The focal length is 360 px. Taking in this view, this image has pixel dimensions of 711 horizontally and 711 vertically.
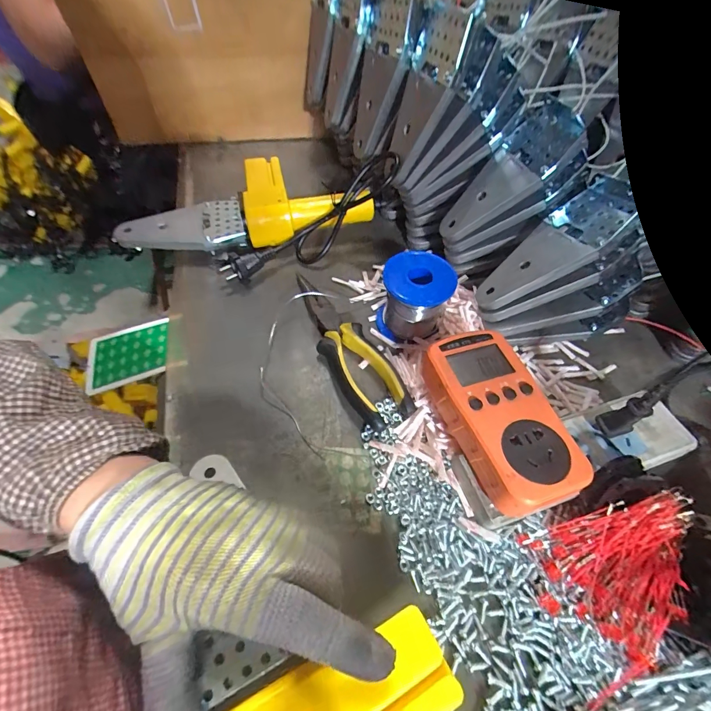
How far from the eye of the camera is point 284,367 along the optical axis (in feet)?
1.04

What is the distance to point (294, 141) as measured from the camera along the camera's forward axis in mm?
549

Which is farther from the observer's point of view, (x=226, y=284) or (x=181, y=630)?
(x=226, y=284)

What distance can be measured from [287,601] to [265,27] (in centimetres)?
49.6

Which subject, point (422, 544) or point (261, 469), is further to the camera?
point (261, 469)

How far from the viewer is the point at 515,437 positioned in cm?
22.5

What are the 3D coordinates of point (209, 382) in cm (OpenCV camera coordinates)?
(-12.4, 2.3, 30.5)

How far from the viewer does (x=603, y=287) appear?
0.31m

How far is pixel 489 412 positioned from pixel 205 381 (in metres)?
0.23

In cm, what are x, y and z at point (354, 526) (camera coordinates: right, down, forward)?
(-0.1, 12.0, 25.1)

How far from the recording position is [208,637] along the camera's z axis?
19.0 cm

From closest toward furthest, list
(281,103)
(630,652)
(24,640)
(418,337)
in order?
(24,640)
(630,652)
(418,337)
(281,103)

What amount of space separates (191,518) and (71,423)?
9.3 centimetres

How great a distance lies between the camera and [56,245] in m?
1.62

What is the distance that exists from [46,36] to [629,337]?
3.159 ft

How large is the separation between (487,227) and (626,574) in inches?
11.28

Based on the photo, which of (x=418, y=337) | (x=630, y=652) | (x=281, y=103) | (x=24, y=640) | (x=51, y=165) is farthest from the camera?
(x=51, y=165)

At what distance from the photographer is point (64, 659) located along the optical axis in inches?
7.14

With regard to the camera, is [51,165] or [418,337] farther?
[51,165]

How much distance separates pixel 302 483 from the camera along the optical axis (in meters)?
0.26

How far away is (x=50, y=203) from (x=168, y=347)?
1.95 metres

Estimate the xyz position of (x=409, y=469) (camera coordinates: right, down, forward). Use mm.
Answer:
(41, 86, 268)

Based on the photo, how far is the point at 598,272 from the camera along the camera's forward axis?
11.67 inches
